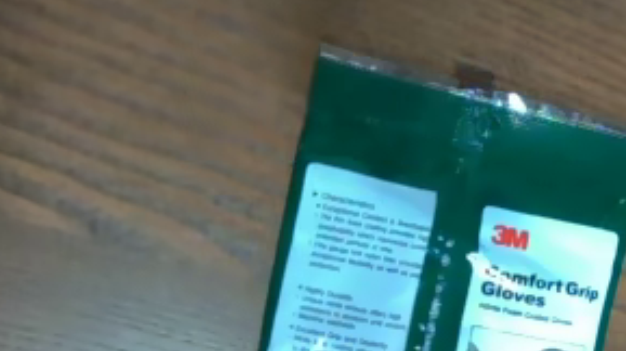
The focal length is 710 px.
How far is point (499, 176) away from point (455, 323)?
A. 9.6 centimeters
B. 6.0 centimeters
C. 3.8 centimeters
B
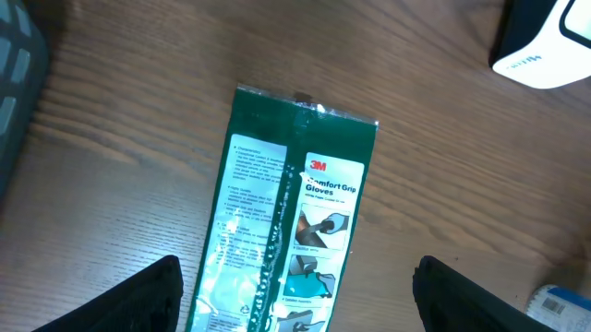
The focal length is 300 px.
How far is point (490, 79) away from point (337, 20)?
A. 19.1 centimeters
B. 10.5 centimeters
A
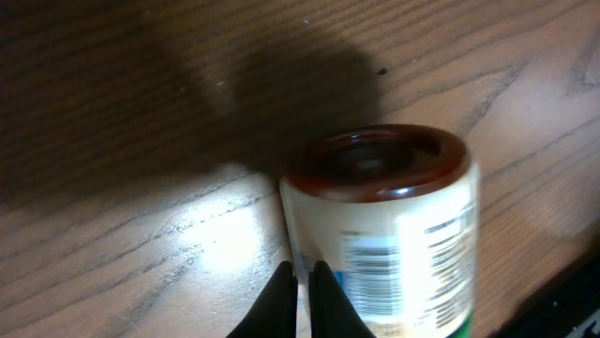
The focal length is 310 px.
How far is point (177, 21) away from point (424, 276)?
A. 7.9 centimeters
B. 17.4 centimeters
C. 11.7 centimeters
C
